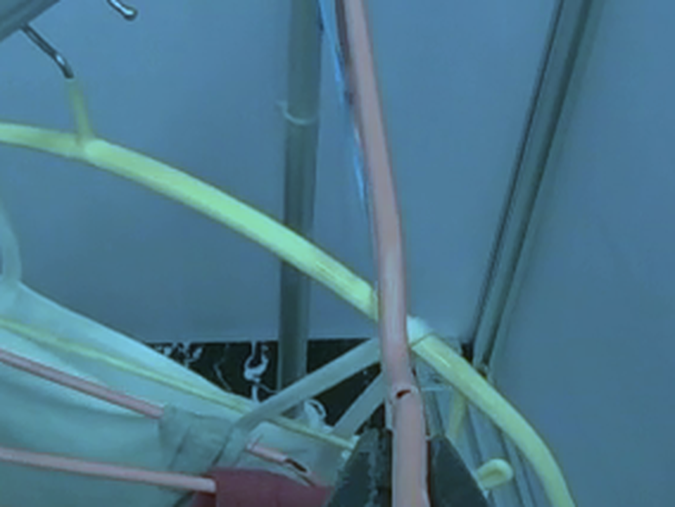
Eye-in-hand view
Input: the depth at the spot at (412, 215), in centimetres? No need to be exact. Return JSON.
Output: {"answer_cm": 88}
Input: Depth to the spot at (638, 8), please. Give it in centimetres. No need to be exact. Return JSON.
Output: {"answer_cm": 66}
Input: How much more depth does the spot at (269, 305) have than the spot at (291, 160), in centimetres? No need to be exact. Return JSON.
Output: {"answer_cm": 30}
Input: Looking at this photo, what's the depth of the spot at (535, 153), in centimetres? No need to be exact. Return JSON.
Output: {"answer_cm": 82}
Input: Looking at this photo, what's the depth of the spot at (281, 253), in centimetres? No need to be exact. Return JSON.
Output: {"answer_cm": 33}
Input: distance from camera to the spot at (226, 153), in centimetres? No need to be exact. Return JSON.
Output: {"answer_cm": 81}
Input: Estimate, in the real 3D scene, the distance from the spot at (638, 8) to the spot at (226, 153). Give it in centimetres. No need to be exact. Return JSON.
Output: {"answer_cm": 35}
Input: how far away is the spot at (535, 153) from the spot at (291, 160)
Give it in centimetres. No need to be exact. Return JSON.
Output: {"answer_cm": 28}
